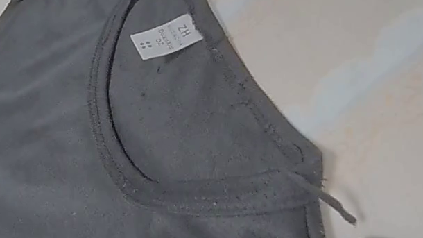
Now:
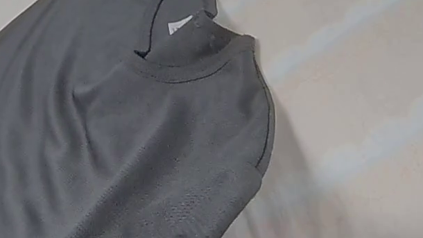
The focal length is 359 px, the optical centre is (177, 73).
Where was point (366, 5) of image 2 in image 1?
out of view
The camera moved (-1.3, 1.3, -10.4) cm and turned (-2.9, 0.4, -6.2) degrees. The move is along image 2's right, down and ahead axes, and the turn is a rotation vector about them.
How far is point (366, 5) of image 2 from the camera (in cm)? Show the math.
Same point in image 1: out of view, so can't triangulate
Depth ~ 20.9 cm
